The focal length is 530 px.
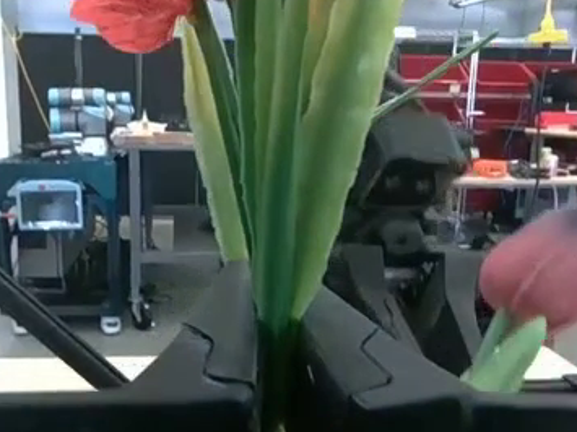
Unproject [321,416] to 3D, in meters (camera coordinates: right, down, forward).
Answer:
(0.004, 0.026, 0.071)

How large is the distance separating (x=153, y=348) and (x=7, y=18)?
3.511 m

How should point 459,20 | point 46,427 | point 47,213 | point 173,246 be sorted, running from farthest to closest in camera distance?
point 459,20 > point 173,246 > point 47,213 > point 46,427

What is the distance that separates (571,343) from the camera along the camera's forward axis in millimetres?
2775

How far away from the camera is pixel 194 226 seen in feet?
10.226

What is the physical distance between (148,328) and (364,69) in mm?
2565

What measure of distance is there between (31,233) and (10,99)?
2.566m

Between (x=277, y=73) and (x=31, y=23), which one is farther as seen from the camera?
(x=31, y=23)

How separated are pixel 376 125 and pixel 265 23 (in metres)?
0.199

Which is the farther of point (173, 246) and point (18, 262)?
point (173, 246)

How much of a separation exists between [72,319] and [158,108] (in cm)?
218.4

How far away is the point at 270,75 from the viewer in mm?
84

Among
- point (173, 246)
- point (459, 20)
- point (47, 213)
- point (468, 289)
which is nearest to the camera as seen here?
point (468, 289)

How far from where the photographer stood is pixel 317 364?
72 millimetres

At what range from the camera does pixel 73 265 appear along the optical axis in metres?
2.552

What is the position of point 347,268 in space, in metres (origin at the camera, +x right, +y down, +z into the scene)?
(0.027, 0.025, 0.260)

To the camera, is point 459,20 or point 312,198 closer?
point 312,198

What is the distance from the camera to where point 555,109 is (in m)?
4.206

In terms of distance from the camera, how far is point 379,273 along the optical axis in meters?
0.267

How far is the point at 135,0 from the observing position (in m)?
0.109

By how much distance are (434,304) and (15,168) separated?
236.3 centimetres

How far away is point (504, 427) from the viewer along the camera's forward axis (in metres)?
0.038

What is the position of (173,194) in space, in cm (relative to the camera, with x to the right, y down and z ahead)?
(-72.6, -13.8, 319.8)
